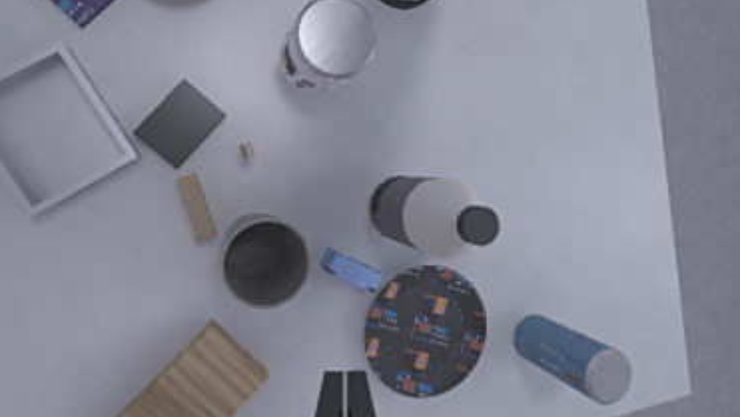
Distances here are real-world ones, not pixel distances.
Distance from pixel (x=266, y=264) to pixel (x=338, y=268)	7.6 cm
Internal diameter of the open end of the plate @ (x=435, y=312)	13.3 cm
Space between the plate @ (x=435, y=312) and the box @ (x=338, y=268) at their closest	1.4 cm
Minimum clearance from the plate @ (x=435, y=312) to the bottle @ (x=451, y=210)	3.2 cm
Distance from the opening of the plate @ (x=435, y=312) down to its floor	1.1 cm
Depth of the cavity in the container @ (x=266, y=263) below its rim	10.7 cm
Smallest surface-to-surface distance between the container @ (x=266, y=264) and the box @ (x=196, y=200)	0.7 cm
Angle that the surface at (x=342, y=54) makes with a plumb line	90 deg
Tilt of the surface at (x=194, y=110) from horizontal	0 deg
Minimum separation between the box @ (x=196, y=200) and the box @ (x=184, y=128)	0.8 cm
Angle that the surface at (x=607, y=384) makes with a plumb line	90 deg
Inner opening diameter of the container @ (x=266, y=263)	6.9 cm
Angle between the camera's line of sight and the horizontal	73 deg
